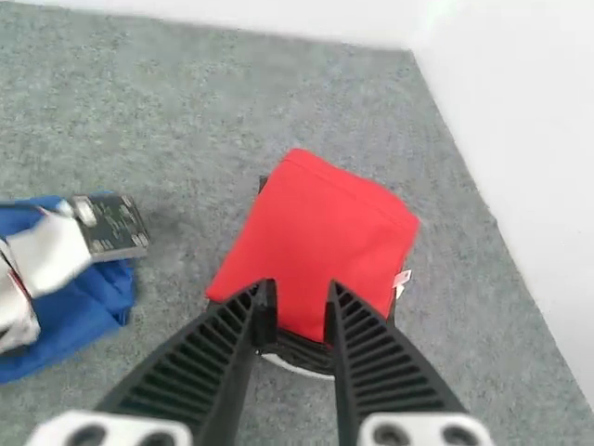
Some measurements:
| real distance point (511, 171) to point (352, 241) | 0.260 metres |
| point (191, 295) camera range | 0.354 metres |
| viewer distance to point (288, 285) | 0.331 metres |
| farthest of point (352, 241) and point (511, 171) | Point (511, 171) |
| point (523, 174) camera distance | 0.488 metres |
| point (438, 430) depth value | 0.072 metres |
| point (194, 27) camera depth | 0.513 metres |
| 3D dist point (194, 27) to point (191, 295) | 0.339 metres |
